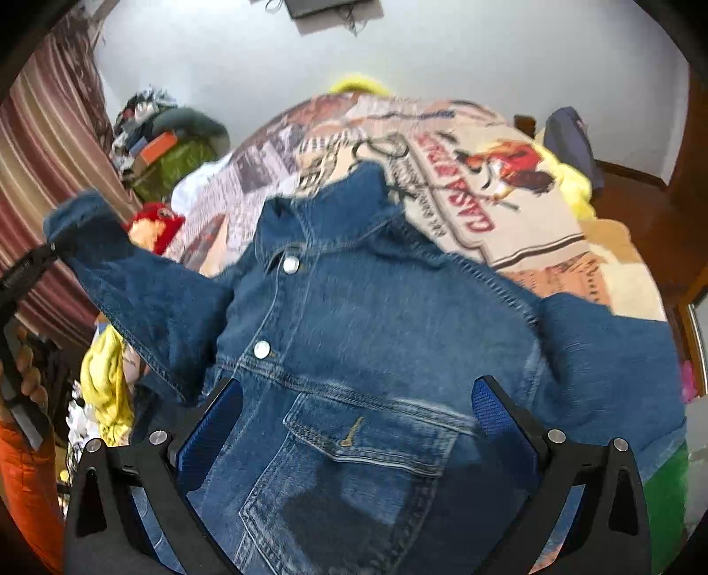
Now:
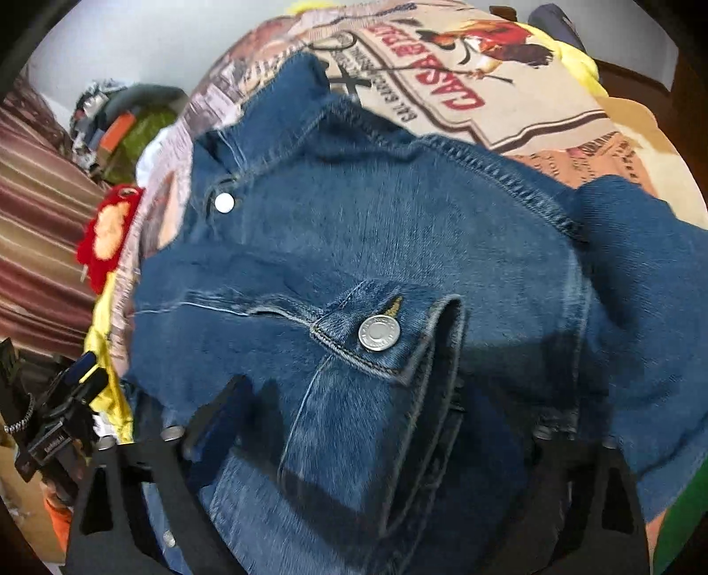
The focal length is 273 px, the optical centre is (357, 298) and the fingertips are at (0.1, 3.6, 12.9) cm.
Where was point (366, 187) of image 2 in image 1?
[405, 282]
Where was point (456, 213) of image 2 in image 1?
[463, 310]
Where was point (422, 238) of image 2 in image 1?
[439, 324]
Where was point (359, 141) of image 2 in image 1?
[404, 247]
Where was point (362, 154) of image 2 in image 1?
[405, 257]
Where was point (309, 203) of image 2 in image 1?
[363, 285]
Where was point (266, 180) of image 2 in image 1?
[330, 258]
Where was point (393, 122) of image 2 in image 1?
[428, 235]
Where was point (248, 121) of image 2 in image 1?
[319, 204]
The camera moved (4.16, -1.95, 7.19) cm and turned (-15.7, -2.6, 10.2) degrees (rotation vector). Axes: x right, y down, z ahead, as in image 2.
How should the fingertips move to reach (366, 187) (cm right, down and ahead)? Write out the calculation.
In image 1: (405, 282)
Lens distortion: small
Without the rotation = (405, 282) rotated by (15.7, 2.6, -10.2) degrees = (410, 193)
Disparity in x = 410 − 366 = 44 px
Pixels from centre = 410 − 357 = 53 px
Depth = (focal length × move right − pixels from centre × move ahead) / disparity = (273 × 4.16 − 53 × 7.19) / 44 = (1135.68 − 381.07) / 44 = 754.61 / 44 = 17.2 cm
Right of the camera ≈ 0.6 cm
Down from the camera ≈ -7.5 cm
From the fingertips = (right, down, depth) − fingertips = (0.6, -7.5, 17.2) − (0.1, 3.6, 12.9) = (0.5, -11.1, 4.3) cm
Between the fingers? no
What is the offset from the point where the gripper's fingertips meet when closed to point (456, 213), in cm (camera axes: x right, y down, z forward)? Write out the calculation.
In image 1: (463, 310)
Lens distortion: too large to triangulate
Estimated depth ≈ 14.2 cm
Right of the camera ≈ 5.7 cm
Down from the camera ≈ -4.8 cm
From the fingertips = (right, down, depth) − fingertips = (5.7, -4.8, 14.2) − (0.1, 3.6, 12.9) = (5.6, -8.4, 1.3) cm
Between the fingers? no
